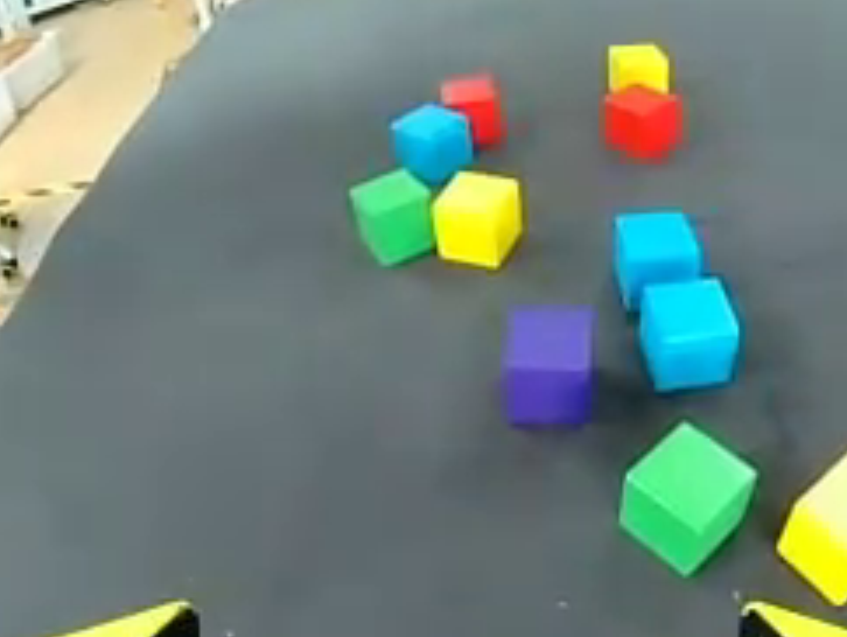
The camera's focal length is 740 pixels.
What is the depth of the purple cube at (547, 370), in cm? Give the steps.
Real span ≈ 4.3 cm
Opposite edges: (547, 306), (547, 425)
Span in the image = 425 − 306 = 119 px
Distance from the camera = focal length × real span / span in the image = 740 × 4.3 / 119 = 26.7 cm
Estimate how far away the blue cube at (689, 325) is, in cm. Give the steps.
Real span ≈ 3.8 cm
Opposite edges: (683, 284), (698, 385)
Span in the image = √((698 − 683)² + (385 − 284)²) = 102 px
Distance from the camera = focal length × real span / span in the image = 740 × 3.8 / 102 = 27.6 cm
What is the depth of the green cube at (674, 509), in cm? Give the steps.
Real span ≈ 3.8 cm
Opposite edges: (648, 544), (723, 447)
Span in the image = √((723 − 648)² + (544 − 447)²) = 123 px
Distance from the camera = focal length × real span / span in the image = 740 × 3.8 / 123 = 22.9 cm
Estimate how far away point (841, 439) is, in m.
0.253
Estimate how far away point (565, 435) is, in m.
0.267
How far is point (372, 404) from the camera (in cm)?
28.6
